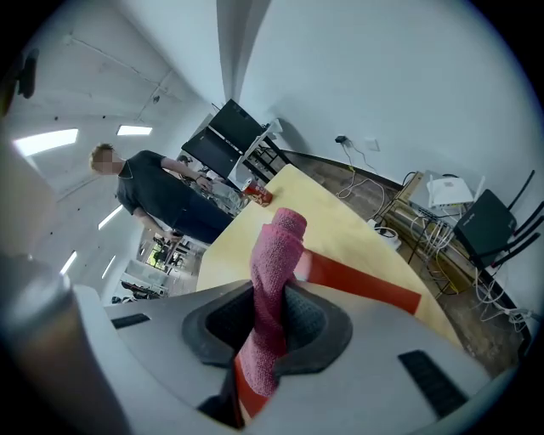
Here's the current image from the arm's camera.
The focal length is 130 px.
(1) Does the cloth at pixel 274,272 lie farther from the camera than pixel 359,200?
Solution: No.
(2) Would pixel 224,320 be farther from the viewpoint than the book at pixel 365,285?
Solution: No.
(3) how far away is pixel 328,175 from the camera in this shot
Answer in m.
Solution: 1.299 metres.
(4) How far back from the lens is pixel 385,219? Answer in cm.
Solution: 56.2 centimetres.
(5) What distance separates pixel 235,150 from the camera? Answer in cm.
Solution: 127.2 centimetres.
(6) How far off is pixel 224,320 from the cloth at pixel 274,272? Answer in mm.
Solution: 45 millimetres.
